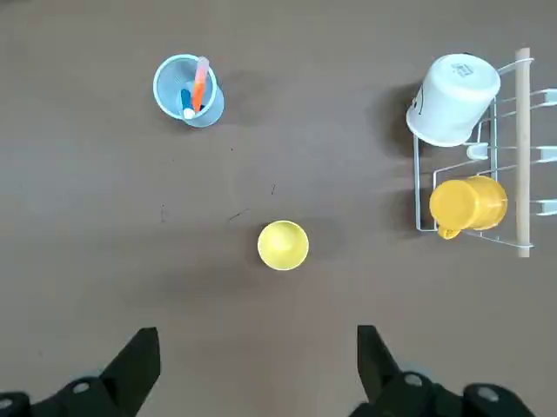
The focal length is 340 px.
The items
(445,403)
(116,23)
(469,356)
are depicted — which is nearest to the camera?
(445,403)

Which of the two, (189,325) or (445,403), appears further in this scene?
(189,325)

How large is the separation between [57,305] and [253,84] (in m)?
0.528

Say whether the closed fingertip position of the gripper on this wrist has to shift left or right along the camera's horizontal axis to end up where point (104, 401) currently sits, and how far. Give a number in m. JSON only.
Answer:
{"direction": "left", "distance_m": 0.038}

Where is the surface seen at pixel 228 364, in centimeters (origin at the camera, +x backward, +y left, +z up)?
(-61.2, 9.3, -28.2)

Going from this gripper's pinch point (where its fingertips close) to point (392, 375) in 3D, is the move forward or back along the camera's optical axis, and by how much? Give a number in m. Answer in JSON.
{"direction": "back", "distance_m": 0.052}

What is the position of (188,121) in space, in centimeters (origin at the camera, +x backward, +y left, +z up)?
(-52.3, 14.2, 13.9)

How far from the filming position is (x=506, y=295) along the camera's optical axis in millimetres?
586

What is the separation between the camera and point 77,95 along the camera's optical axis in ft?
1.870

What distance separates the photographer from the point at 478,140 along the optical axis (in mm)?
561

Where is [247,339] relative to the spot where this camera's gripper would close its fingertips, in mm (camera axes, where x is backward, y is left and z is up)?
(-451, 49, -179)

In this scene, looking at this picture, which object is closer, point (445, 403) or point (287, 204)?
point (445, 403)

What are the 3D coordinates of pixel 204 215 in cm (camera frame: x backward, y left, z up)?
(-58.6, 13.0, -1.0)

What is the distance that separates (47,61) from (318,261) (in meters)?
0.574

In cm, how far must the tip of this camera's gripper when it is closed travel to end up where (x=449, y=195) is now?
36.9

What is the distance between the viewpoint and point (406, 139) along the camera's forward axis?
22.24 inches

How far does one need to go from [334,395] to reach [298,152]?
44.5 centimetres

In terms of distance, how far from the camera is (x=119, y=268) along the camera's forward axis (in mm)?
599

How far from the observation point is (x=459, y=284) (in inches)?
23.09

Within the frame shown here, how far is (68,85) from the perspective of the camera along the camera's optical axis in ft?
1.866

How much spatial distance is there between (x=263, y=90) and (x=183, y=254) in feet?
1.029

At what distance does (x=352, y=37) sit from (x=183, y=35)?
0.917 feet

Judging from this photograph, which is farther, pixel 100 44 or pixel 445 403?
pixel 100 44

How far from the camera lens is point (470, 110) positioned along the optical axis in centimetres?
42.3

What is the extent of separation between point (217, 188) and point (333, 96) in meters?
0.251

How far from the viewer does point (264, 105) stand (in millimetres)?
565

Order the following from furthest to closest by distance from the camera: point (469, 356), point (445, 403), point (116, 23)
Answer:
point (469, 356) → point (116, 23) → point (445, 403)
